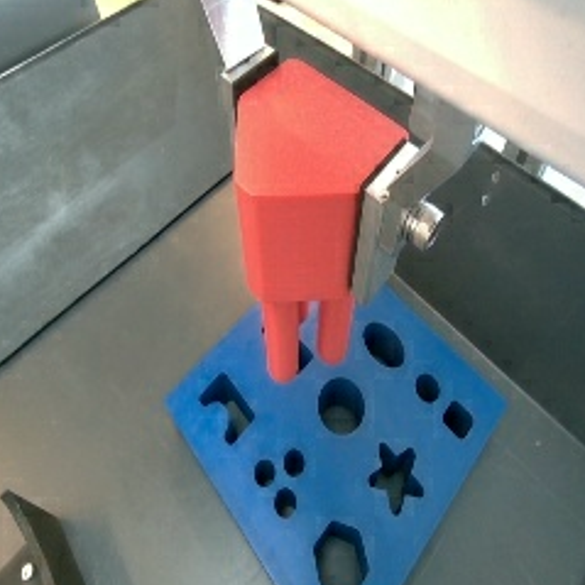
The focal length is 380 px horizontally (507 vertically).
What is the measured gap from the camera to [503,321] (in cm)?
39.1

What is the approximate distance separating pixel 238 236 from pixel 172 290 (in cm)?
10.3

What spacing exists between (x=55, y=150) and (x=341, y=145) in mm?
478

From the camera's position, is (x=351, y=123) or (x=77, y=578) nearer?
(x=351, y=123)

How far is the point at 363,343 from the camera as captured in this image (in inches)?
14.96

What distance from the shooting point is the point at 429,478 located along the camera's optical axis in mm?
320

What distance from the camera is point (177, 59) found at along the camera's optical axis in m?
0.54

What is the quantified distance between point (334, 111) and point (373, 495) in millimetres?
262

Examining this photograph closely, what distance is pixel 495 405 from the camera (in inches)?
13.65

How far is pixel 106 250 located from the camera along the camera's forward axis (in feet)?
1.62

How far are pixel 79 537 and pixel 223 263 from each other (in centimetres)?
27.4

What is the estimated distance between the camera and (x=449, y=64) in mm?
70

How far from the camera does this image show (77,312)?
0.47 meters

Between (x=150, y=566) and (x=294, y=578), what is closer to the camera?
(x=294, y=578)

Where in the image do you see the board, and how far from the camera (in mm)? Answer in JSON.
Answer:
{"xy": [351, 456], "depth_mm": 331}

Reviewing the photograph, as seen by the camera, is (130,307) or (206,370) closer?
(206,370)

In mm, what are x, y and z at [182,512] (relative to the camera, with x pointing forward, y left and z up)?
(363, 106, -159)

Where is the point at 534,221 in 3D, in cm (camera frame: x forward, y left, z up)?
(33.1, -21.0, 4.6)
